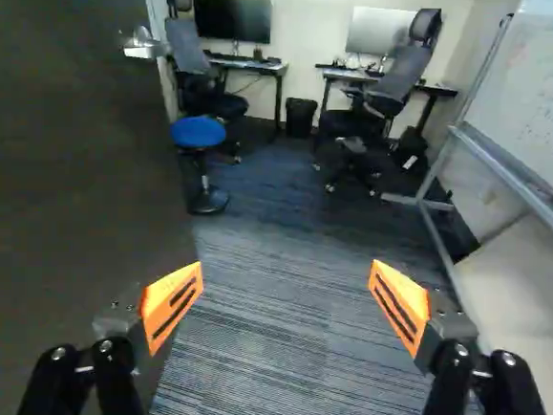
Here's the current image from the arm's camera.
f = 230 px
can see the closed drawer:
no
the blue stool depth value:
132.6 cm
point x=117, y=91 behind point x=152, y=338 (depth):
42.5 cm
